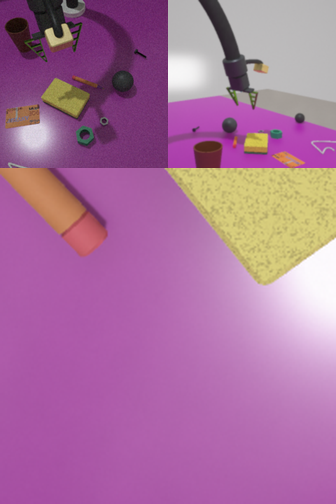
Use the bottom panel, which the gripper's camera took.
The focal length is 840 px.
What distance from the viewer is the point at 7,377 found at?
26.6 cm

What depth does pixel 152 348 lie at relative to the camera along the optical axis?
0.848 feet

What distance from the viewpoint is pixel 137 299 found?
0.828 ft

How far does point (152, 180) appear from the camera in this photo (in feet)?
0.78

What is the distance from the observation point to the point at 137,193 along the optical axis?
0.784 feet

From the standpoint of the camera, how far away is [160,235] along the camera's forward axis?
24.4cm
